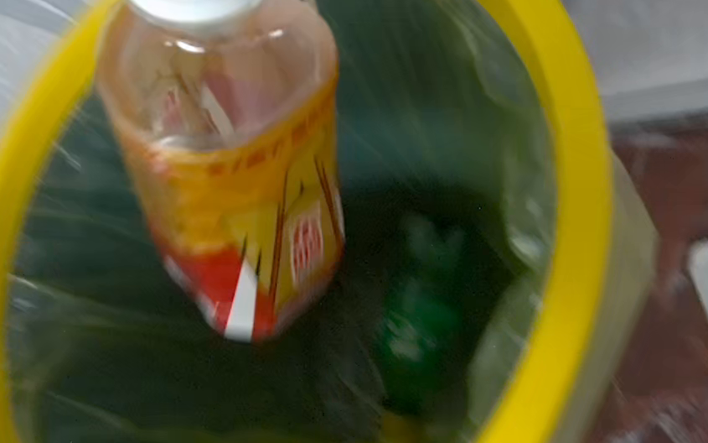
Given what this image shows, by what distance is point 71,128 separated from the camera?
282 millimetres

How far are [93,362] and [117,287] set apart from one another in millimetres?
43

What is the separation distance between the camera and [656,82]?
47.4 cm

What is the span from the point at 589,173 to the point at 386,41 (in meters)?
0.145

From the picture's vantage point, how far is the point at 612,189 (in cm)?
15.7

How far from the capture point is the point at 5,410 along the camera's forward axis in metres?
0.228

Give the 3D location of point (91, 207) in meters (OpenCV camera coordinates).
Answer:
(-0.139, -0.006, 0.296)

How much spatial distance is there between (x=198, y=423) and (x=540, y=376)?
224 mm

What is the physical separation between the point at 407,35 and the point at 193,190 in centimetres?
12.4

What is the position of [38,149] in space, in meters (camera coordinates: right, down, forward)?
(-0.154, -0.032, 0.274)

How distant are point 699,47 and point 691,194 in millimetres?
102

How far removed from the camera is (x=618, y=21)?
42.4 centimetres

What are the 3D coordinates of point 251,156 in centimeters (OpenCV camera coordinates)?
(-3.4, -2.0, 19.0)

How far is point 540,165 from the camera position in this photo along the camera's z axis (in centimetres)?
18.2

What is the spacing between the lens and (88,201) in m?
0.295

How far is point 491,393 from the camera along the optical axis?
0.528 feet

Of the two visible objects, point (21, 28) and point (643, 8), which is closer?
point (643, 8)

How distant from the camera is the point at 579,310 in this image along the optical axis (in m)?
0.146
